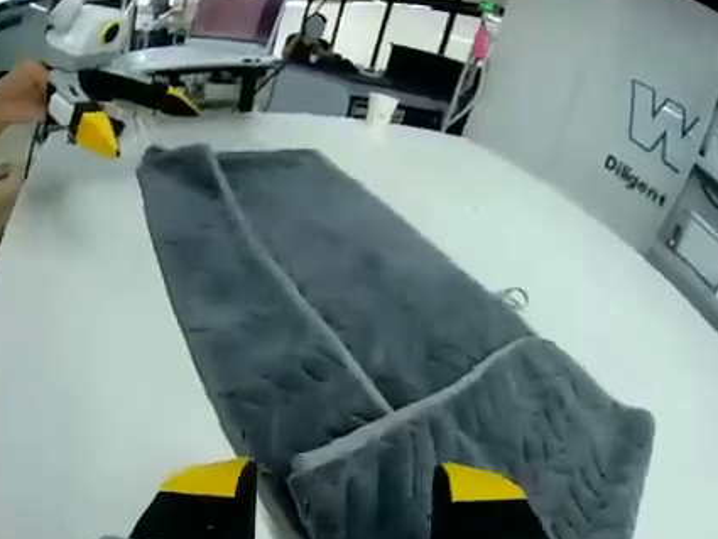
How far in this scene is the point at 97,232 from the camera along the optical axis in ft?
0.825

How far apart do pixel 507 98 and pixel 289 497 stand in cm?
294.6

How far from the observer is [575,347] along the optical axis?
29.9 centimetres

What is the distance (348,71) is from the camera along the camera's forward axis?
101.51 inches

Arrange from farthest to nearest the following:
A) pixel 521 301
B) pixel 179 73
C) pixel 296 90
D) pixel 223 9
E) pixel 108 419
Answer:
1. pixel 296 90
2. pixel 223 9
3. pixel 179 73
4. pixel 521 301
5. pixel 108 419

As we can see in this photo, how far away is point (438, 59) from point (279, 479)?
144.60 inches

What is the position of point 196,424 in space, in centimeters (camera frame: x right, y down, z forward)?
(-8.0, 7.6, 15.2)

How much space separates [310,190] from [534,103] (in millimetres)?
2636

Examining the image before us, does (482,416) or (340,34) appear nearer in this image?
(482,416)

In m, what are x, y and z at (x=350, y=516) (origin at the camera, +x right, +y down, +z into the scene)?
(-0.002, 0.091, 0.110)

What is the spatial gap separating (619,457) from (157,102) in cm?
55.0

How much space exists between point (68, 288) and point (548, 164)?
2.855 meters

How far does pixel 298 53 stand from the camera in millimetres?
2698

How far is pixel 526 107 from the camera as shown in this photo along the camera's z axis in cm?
233.6

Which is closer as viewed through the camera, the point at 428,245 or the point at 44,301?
the point at 44,301

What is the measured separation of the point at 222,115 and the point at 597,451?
2.539 ft

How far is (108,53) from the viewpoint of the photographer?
250mm

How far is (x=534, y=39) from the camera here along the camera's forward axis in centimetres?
209.1

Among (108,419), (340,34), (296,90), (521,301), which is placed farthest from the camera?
(340,34)

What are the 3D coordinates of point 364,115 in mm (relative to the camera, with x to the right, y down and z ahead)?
(50, -1077, 2341)

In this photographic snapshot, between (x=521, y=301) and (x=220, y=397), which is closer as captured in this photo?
(x=220, y=397)

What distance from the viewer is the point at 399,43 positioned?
3744 millimetres

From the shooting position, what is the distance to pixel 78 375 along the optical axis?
0.146 metres
